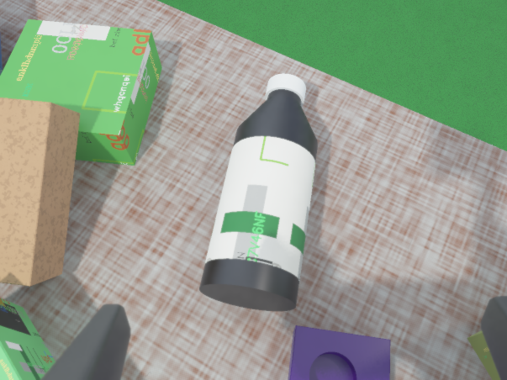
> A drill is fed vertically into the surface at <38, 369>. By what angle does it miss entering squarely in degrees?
90
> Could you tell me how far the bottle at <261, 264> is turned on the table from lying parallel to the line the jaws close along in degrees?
80
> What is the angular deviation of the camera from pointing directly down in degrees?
26
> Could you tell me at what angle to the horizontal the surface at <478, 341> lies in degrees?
90
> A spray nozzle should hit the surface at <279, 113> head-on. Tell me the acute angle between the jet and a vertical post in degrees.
26
